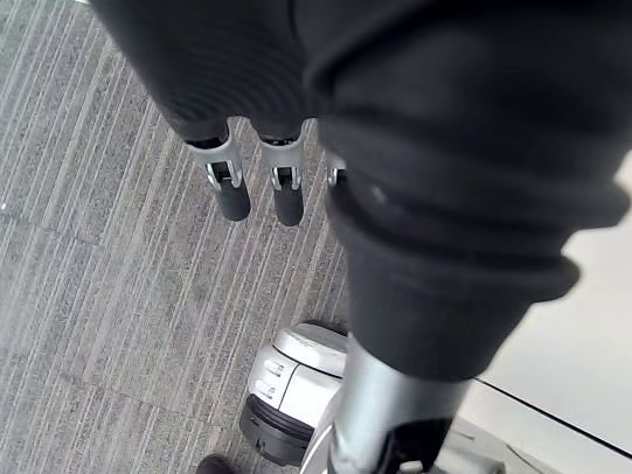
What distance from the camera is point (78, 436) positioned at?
23.95 inches

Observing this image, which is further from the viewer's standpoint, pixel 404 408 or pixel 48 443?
pixel 48 443

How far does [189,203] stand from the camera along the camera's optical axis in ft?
2.015

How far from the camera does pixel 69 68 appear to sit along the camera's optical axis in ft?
2.092

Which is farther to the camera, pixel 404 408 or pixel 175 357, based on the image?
pixel 175 357

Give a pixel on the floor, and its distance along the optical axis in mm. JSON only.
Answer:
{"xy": [68, 256], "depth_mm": 616}

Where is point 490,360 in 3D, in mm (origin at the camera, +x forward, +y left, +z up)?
(73, -38, -27)

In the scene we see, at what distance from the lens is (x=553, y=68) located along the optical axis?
0.046 metres

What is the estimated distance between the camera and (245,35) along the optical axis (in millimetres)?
71

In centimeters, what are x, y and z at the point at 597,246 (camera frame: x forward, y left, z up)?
(28.7, -24.4, -0.8)

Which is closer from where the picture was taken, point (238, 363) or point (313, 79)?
point (313, 79)

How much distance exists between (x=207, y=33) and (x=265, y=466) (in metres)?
0.678

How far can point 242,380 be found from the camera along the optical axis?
600 millimetres

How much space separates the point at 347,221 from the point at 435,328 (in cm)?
2.7

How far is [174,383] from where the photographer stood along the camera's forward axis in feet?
1.988

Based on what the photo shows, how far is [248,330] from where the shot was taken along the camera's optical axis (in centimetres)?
60.5

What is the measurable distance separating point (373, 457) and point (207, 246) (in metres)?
0.572

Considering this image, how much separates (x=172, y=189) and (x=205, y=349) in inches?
10.77
